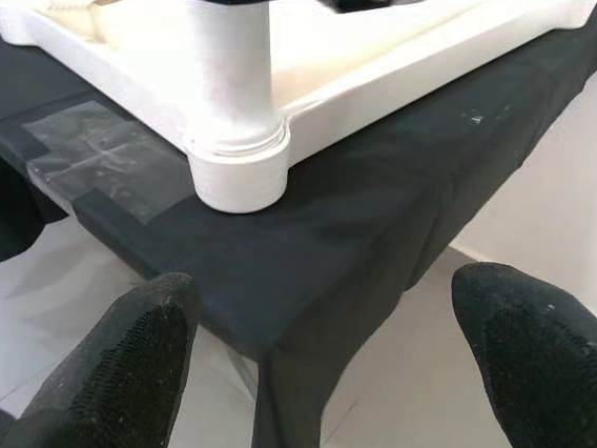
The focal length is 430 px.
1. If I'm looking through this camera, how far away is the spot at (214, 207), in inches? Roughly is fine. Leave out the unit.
10
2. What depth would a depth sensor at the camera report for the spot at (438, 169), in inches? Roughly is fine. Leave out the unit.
12
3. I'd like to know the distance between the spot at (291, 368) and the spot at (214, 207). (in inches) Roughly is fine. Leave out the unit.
4
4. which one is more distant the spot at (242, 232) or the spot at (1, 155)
spot at (1, 155)
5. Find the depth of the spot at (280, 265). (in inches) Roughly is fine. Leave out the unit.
9
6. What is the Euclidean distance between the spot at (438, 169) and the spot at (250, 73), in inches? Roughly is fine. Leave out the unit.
6
